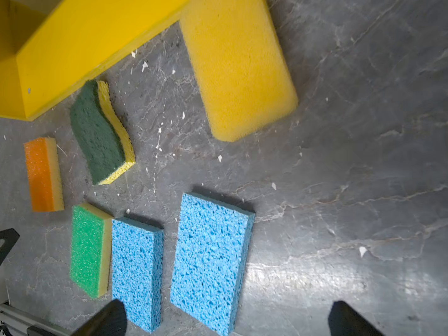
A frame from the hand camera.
**Question:** How far ahead along the tool axis is the yellow sponge at pixel [243, 75] from the TCP in millimetres?
**Answer:** 118

**Question:** How far ahead along the tool axis is the orange sponge at pixel [43, 177] from the TCP in millimetres?
**Answer:** 253

**Question:** Horizontal alignment with the orange sponge at pixel [43, 177] requires moving which way, left or right?
**Answer:** left

**Question:** vertical gripper-frame offset to the yellow sponge at pixel [243, 75] in millimetres? Positive means up.
**Answer:** +88

**Question:** How far left or right of the fingertips is the yellow sponge at pixel [243, 75] in millimetres? Count right as positive.
**Answer:** +8

